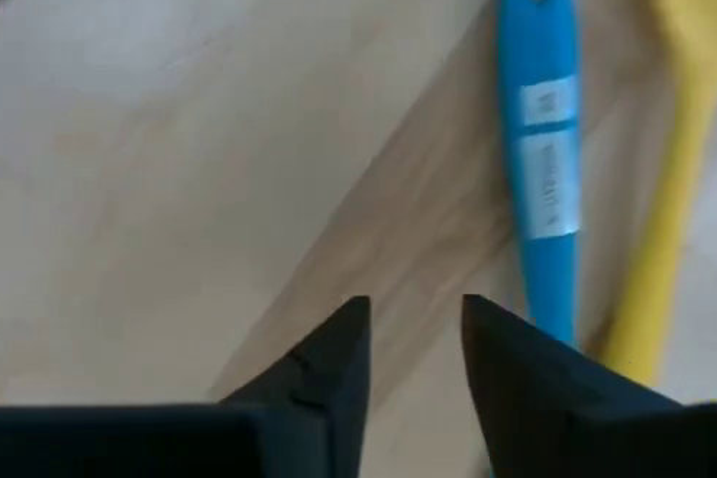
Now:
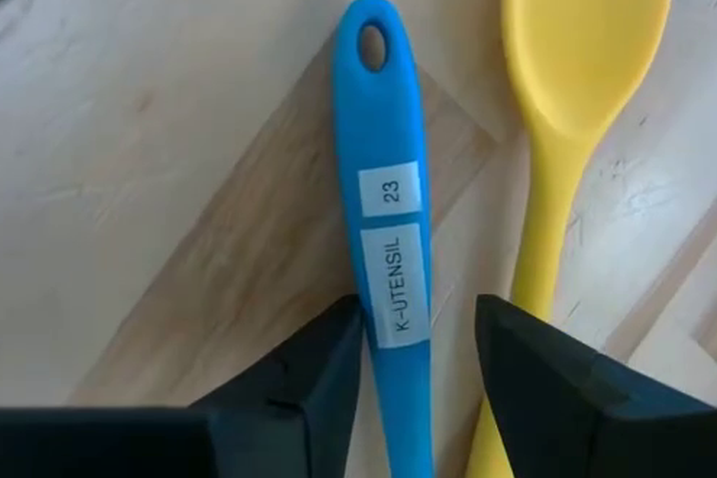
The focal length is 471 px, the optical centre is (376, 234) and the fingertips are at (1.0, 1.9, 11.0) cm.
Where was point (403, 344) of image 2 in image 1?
[552, 234]
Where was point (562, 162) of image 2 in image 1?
[704, 78]
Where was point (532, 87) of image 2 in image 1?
[677, 10]
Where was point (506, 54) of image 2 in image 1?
out of view
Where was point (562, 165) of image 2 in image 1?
[704, 81]
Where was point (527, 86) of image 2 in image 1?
[673, 10]
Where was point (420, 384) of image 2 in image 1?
[566, 272]
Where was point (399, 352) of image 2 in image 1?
[547, 242]
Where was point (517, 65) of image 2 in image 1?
out of view
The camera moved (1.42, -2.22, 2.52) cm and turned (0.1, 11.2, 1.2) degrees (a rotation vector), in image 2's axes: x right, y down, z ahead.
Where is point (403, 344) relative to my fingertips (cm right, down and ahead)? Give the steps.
Same point in image 1: (552, 234)
Lens distortion: small
With the camera's turn undone = (552, 234) rotated by (-0.1, -11.2, -1.2) degrees = (453, 232)
Shift in y = 232 − 344 = -112 px
Pixels from centre = 232 − 234 = -2 px
Depth = (focal length × move down − pixels from centre × move ahead) ÷ shift = (471 × (-2.22) − (-2) × 2.52) ÷ (-112) = (-1045.62 − (-5.04)) ÷ (-112) = -1040.58 ÷ (-112) = 9.3 cm
Right of the camera = (x − centre x) × depth ÷ focal length = (403 − 376) × 9.3 ÷ 471 = 0.5 cm
Down from the camera = (y − centre y) × depth ÷ focal length = (344 − 234) × 9.3 ÷ 471 = 2.2 cm
Offset = (right, down, depth) − fingertips = (0.5, 2.2, 9.3) − (1.0, 1.9, 11.0) = (-0.5, 0.3, -1.7) cm
Would closing now pinch that exact spot? yes
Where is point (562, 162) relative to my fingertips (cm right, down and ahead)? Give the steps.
Same point in image 1: (704, 78)
Lens distortion: small
With the camera's turn undone = (704, 78) rotated by (-0.1, -11.2, -1.2) degrees = (579, 90)
Shift in y = 90 − 162 = -72 px
Pixels from centre = 90 − 234 = -144 px
Depth = (focal length × move down − pixels from centre × move ahead) ÷ shift = (471 × (-2.22) − (-144) × 2.52) ÷ (-72) = (-1045.62 − (-362.88)) ÷ (-72) = -682.74 ÷ (-72) = 9.5 cm
Right of the camera = (x − centre x) × depth ÷ focal length = (562 − 376) × 9.5 ÷ 471 = 3.8 cm
Down from the camera = (y − centre y) × depth ÷ focal length = (162 − 234) × 9.5 ÷ 471 = -1.5 cm
Offset = (right, down, depth) − fingertips = (3.8, -1.5, 9.5) − (1.0, 1.9, 11.0) = (2.8, -3.4, -1.5) cm
Would closing now pinch that exact spot? no
